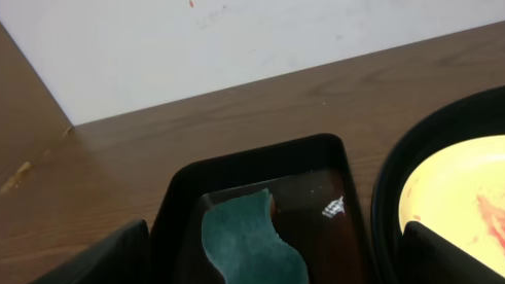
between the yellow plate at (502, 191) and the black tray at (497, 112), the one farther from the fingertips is the black tray.
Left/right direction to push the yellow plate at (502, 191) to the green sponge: left.
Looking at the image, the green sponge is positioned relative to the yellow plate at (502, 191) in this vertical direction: down.
